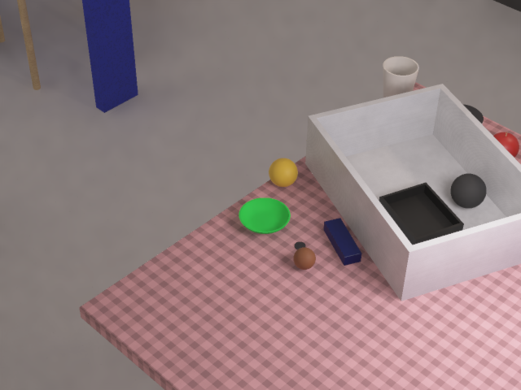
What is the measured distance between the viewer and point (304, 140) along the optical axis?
3225 mm

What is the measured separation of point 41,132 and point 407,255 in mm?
2019

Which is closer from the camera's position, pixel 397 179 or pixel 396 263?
pixel 396 263

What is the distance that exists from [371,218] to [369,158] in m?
0.283

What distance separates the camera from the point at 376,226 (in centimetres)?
161.4

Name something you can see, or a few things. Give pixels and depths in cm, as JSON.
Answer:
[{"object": "ball", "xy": [468, 191], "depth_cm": 172.6}, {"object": "bowl", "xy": [264, 215], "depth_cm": 174.7}]

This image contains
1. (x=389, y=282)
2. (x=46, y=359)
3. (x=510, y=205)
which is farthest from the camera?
(x=46, y=359)

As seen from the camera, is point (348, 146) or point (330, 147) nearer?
point (330, 147)

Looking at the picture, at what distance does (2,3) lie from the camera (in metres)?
3.899

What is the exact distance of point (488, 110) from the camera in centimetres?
337.0

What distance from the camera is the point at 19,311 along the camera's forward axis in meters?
2.622

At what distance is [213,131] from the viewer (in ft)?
10.687

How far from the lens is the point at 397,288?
1594 mm

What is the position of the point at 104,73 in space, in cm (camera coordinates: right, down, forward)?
(-54.4, -42.4, 323.0)

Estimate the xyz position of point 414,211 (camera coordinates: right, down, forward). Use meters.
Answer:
(0.293, 0.032, 1.758)

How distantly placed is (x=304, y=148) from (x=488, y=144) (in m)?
1.469

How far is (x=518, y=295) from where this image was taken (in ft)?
5.276

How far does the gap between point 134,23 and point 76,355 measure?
5.643 feet
